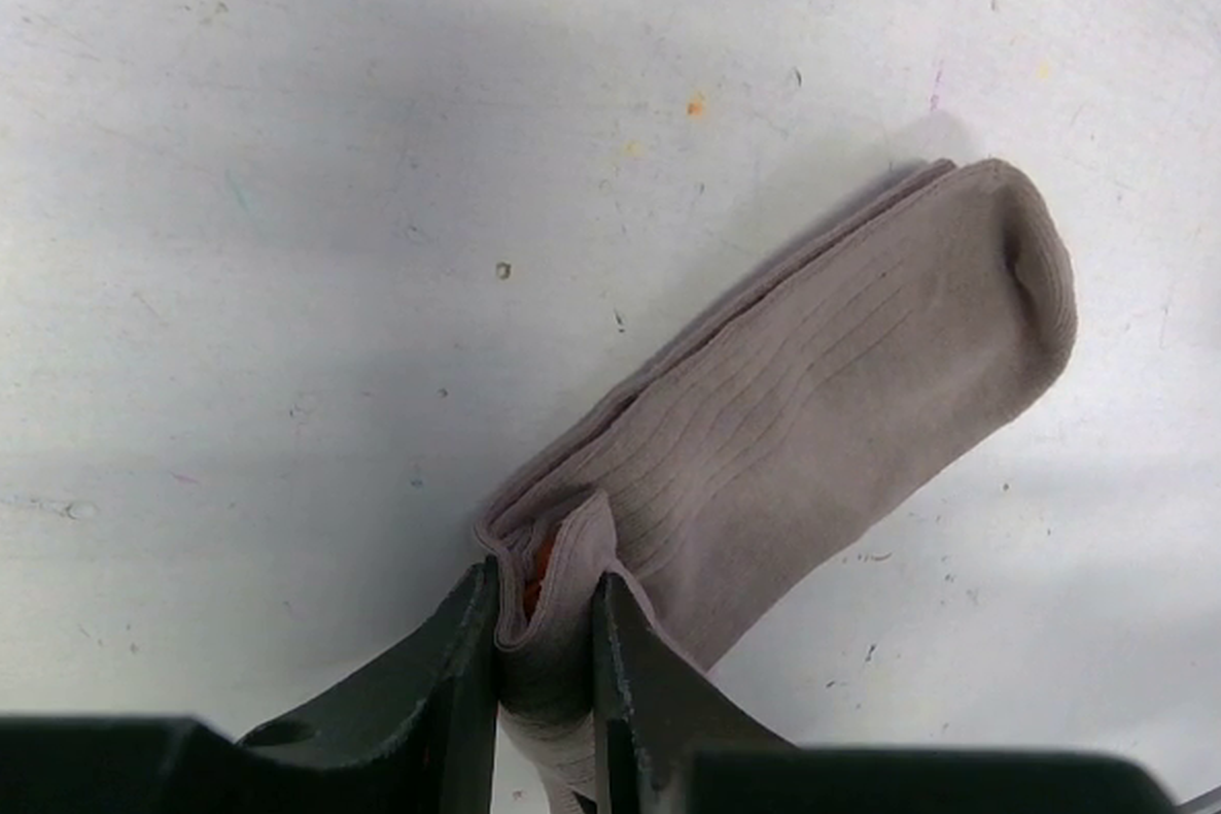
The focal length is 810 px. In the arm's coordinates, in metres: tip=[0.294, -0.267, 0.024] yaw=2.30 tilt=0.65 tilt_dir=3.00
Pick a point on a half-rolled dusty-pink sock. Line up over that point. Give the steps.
Half-rolled dusty-pink sock: at (904, 332)
Where the gripper would land: (551, 587)
Offset right in the picture ≈ 0.093 m
Offset up in the picture ≈ 0.034 m
Picture right, in the arm's axes = (cos(yaw), sin(yaw)) = (cos(2.30), sin(2.30)) = (-0.666, 0.746)
Picture up, in the arm's axes = (-sin(yaw), cos(yaw)) = (-0.746, -0.666)
Move = offset right * picture right + offset up * picture up = 0.093 * (-0.666, 0.746) + 0.034 * (-0.746, -0.666) = (-0.087, 0.047) m
Goal = tip + move = (0.294, -0.267) + (-0.087, 0.047) = (0.207, -0.220) m
Distance to move = sqrt((-0.087)^2 + 0.047^2) = 0.099 m
Lined up to begin with (within 0.02 m)? 0.099 >= 0.02, so no
